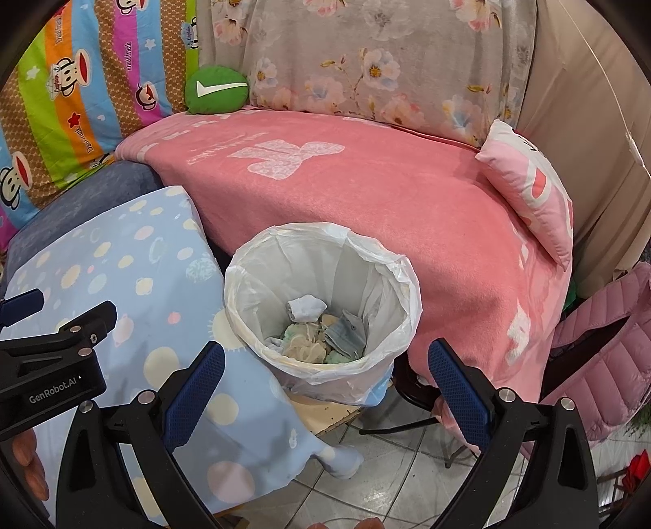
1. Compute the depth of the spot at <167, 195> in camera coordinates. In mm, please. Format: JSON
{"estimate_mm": 511}
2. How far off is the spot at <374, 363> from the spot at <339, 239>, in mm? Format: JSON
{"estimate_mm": 210}
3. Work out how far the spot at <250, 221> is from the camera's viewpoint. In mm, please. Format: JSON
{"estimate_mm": 508}
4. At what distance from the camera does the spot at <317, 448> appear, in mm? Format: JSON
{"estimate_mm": 212}
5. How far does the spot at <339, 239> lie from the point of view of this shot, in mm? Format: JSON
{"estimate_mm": 392}
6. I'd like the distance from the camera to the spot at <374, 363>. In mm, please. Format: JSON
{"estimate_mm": 241}
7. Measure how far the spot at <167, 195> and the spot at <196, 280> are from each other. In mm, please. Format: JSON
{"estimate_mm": 341}
